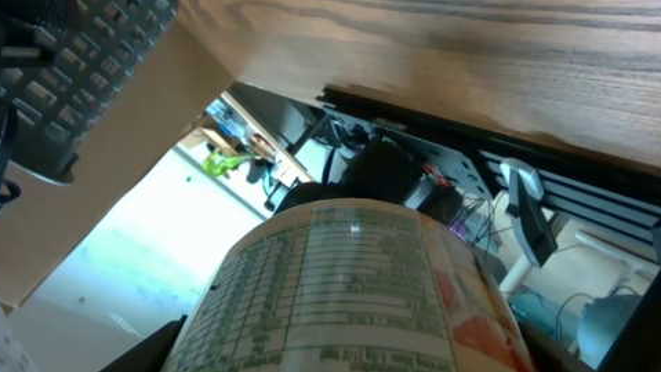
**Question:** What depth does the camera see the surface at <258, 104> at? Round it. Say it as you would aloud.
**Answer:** Two hundred thirty-five centimetres.

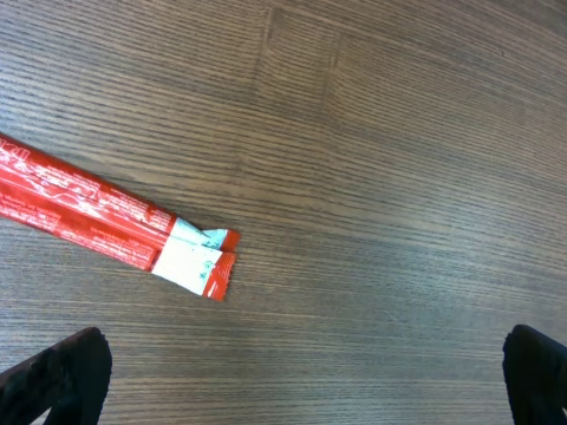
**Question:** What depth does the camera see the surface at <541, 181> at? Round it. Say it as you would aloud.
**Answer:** Twenty-four centimetres.

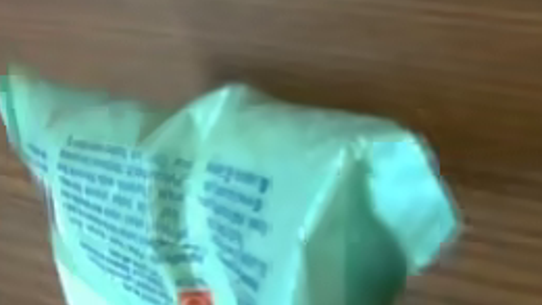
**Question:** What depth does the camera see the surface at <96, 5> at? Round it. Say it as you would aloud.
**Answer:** Nineteen centimetres.

